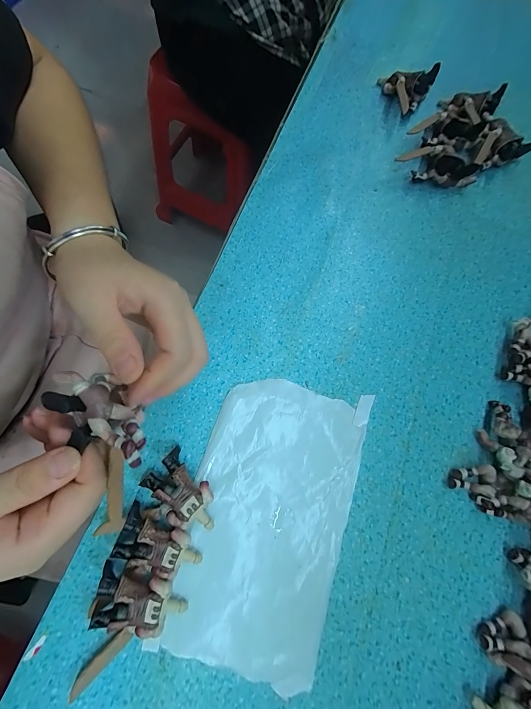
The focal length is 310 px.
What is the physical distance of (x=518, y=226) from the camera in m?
0.335

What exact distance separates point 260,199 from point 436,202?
18.7 centimetres

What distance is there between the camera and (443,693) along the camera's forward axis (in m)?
0.226

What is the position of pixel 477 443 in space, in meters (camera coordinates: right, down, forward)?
(0.175, 0.073, 0.272)

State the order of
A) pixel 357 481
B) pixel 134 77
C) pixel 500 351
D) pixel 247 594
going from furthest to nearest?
pixel 134 77 → pixel 500 351 → pixel 357 481 → pixel 247 594

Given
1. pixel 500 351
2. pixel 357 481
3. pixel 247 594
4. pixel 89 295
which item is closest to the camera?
pixel 89 295

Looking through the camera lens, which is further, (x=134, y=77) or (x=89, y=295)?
(x=134, y=77)

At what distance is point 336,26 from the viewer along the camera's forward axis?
379 millimetres

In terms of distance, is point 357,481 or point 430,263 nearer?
point 357,481

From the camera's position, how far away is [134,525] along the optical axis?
21.1cm

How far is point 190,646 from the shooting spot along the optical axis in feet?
0.705

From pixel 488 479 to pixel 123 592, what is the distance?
0.274 m

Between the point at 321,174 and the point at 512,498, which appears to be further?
the point at 321,174

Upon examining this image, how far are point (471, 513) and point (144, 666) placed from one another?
25.9 cm

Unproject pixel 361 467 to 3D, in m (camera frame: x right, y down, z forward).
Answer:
(0.076, 0.090, 0.258)

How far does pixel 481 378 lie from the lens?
287mm

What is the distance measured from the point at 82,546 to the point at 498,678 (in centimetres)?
30.2

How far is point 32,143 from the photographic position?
0.215m

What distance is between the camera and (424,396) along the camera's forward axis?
278mm

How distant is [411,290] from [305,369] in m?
0.132

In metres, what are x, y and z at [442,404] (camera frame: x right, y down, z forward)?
(0.151, 0.042, 0.278)

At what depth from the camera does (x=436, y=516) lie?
0.834ft

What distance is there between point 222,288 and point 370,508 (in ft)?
0.722
